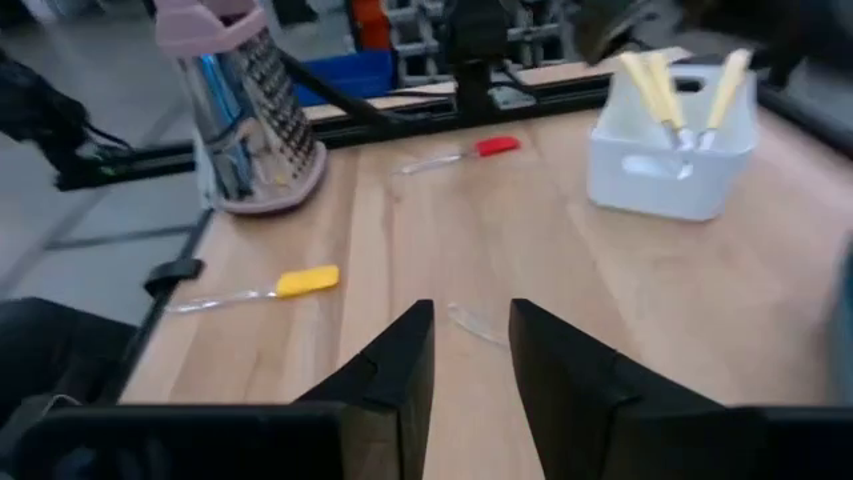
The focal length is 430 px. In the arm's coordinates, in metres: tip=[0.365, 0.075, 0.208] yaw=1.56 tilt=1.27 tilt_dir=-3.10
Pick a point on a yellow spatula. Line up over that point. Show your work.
Yellow spatula: at (312, 280)
Where the gripper would land: below the image
Error right in the image ≈ -0.161 m
Error up in the image ≈ 0.236 m
Image right, in the arm's axes = (cos(yaw), sin(yaw)) = (cos(1.56), sin(1.56)) = (0.011, 1.000)
Image up, in the arm's axes = (-sin(yaw), cos(yaw)) = (-1.000, 0.011)
Move = error right × image right + error up × image up = -0.161 × (0.011, 1.000) + 0.236 × (-1.000, 0.011) = (-0.238, -0.158) m
Goal = tip + move = (0.365, 0.075) + (-0.238, -0.158) = (0.127, -0.083) m
Length of the move = √((-0.238)² + (-0.158)²) = 0.286 m
Lined up to begin with (within 0.02 m)? 0.286 ≥ 0.02, so no
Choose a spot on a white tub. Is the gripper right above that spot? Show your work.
White tub: at (673, 168)
Where the gripper would land: below the image
Error right in the image ≈ 0.189 m
Error up in the image ≈ 0.274 m
Image right, in the arm's axes = (cos(yaw), sin(yaw)) = (cos(1.56), sin(1.56)) = (0.011, 1.000)
Image up, in the arm's axes = (-sin(yaw), cos(yaw)) = (-1.000, 0.011)
Move = error right × image right + error up × image up = 0.189 × (0.011, 1.000) + 0.274 × (-1.000, 0.011) = (-0.272, 0.192) m
Goal = tip + move = (0.365, 0.075) + (-0.272, 0.192) = (0.093, 0.267) m
Length of the move = √((-0.272)² + 0.192²) = 0.333 m
Lined up (within 0.02 m)? 0.333 ≥ 0.02, so no
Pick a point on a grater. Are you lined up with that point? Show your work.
Grater: at (239, 123)
Where the gripper would land: below the image
Error right in the image ≈ -0.230 m
Error up in the image ≈ 0.366 m
Image right, in the arm's axes = (cos(yaw), sin(yaw)) = (cos(1.56), sin(1.56)) = (0.011, 1.000)
Image up, in the arm's axes = (-sin(yaw), cos(yaw)) = (-1.000, 0.011)
Move = error right × image right + error up × image up = -0.230 × (0.011, 1.000) + 0.366 × (-1.000, 0.011) = (-0.369, -0.226) m
Goal = tip + move = (0.365, 0.075) + (-0.369, -0.226) = (-0.004, -0.151) m
Length of the move = √((-0.369)² + (-0.226)²) = 0.433 m
Lined up (within 0.02 m)? 0.433 ≥ 0.02, so no
